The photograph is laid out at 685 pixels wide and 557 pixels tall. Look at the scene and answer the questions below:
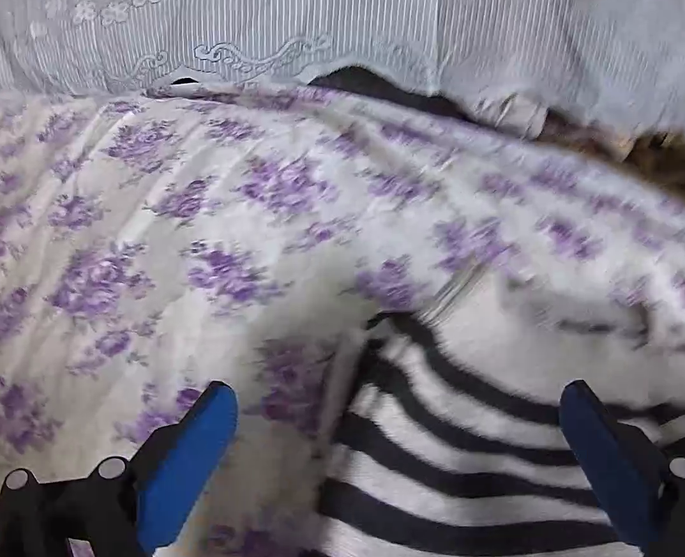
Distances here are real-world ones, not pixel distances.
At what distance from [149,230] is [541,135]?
1.548 feet

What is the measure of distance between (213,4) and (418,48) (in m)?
0.265

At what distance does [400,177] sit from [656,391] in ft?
0.857

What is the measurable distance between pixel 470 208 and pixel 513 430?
0.624 feet

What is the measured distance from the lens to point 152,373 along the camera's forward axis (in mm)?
180

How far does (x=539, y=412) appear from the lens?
0.614ft

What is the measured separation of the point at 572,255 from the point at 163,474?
0.326m

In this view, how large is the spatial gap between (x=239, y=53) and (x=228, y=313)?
375mm

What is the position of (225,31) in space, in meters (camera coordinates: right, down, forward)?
(-0.158, -0.307, 0.410)

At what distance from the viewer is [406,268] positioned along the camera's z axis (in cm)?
27.3

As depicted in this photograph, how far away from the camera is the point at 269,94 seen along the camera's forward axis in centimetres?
40.3

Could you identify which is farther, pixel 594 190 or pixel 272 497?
pixel 594 190

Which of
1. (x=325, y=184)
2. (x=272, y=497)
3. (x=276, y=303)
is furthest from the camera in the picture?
(x=325, y=184)

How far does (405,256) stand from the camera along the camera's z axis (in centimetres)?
28.0

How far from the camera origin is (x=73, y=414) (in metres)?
0.153

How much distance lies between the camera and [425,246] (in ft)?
0.942

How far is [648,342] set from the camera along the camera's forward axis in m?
0.234

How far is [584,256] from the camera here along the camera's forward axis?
0.955 feet

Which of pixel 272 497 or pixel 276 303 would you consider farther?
pixel 276 303

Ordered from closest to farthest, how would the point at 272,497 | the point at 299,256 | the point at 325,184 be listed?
the point at 272,497
the point at 299,256
the point at 325,184

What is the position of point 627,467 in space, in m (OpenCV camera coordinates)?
(0.059, 0.042, 0.061)

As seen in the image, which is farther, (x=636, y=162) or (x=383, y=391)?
(x=636, y=162)

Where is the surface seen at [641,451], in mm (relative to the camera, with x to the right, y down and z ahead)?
(65, 39, 62)
